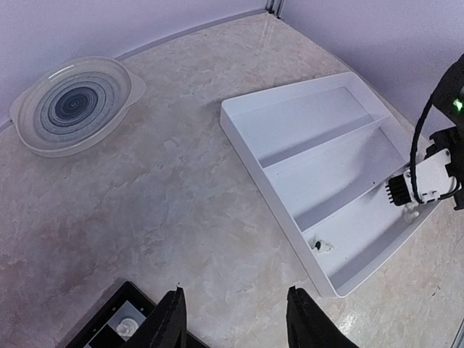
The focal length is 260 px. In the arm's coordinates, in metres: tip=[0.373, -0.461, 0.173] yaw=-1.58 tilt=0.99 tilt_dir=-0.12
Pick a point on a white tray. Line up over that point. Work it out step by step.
White tray: at (334, 161)
Where the gripper would land: (211, 306)
Offset right in the image ≈ 0.166 m
Offset up in the image ≈ 0.179 m
Image right, in the arm's axes = (cos(yaw), sin(yaw)) = (cos(-1.58), sin(-1.58)) = (-0.009, -1.000)
Image up, in the arm's axes = (-sin(yaw), cos(yaw)) = (1.000, -0.009)
Move = offset right * image right + offset up * image up = 0.166 * (-0.009, -1.000) + 0.179 * (1.000, -0.009) = (0.178, -0.168) m
New position = tip + move = (0.373, -0.461) + (0.178, -0.168) = (0.551, -0.629) m
Distance to move = sqrt(0.178^2 + (-0.168)^2) = 0.245 m
Lined up already (within 0.02 m)? 0.245 >= 0.02, so no
